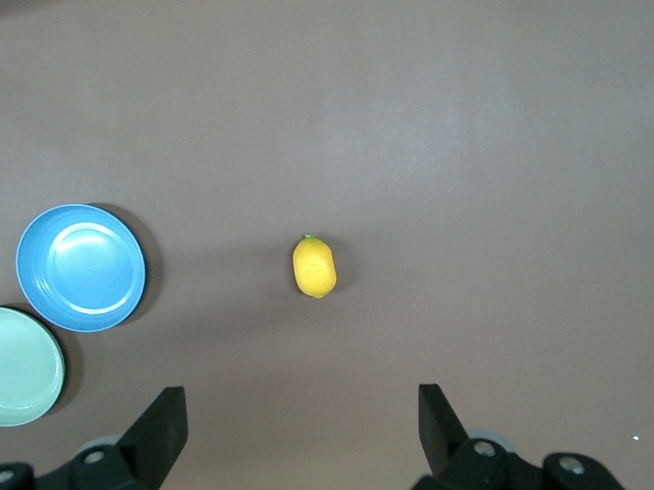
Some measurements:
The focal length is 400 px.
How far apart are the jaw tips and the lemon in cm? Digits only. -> 38.1
